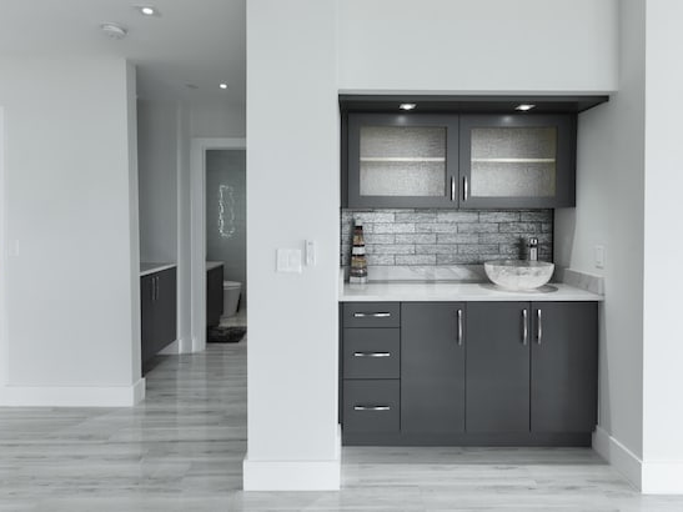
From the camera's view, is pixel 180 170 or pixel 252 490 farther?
pixel 180 170

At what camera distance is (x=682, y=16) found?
9.03 ft

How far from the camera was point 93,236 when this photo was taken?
4.09 metres

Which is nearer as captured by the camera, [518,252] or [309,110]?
[309,110]

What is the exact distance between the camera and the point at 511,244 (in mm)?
3895

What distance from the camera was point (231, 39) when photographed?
3.63 metres

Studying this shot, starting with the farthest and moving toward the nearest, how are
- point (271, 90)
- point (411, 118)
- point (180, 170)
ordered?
point (180, 170) → point (411, 118) → point (271, 90)

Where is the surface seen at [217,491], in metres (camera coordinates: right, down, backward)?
(-0.59, 1.12, -2.79)

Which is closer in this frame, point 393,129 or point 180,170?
point 393,129

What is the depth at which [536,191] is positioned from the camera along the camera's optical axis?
11.8 feet

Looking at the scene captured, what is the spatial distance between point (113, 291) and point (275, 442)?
75.9 inches

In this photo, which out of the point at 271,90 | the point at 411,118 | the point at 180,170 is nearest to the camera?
the point at 271,90

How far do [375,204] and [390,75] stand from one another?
2.65ft

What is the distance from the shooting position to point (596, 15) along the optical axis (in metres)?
3.06

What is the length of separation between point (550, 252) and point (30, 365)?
3.66 metres

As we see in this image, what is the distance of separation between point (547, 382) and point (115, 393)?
2.87 meters

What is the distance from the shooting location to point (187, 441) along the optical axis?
11.3ft

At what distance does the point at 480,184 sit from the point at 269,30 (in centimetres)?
158

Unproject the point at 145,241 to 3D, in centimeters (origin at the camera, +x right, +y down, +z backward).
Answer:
(-191, -14, -570)

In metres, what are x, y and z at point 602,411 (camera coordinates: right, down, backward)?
(1.41, 0.84, -3.22)

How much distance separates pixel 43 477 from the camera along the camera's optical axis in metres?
2.94

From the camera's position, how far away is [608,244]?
3160 millimetres

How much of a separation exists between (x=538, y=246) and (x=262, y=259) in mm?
2011
